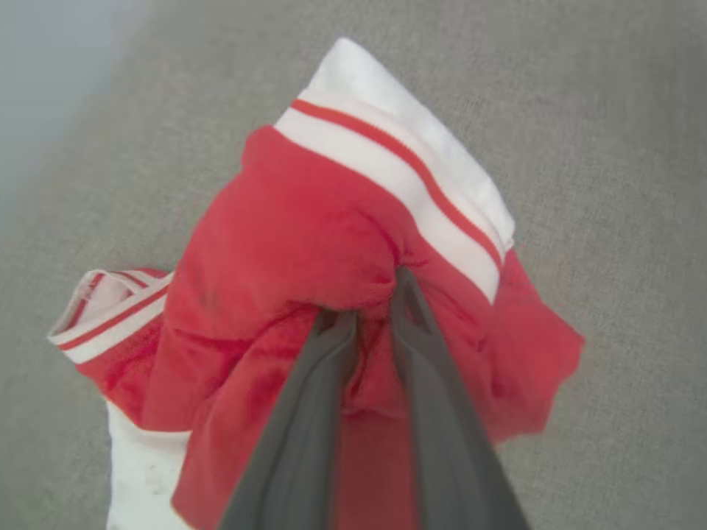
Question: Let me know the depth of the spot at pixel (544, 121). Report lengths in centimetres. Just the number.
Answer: 21.1

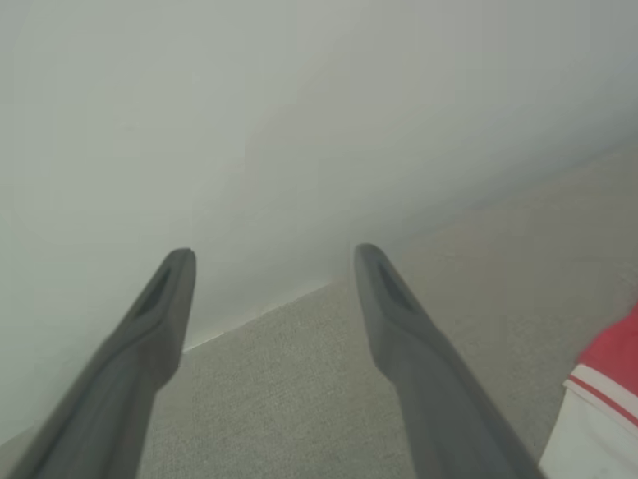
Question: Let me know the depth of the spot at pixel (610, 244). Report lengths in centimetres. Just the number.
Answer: 30.6

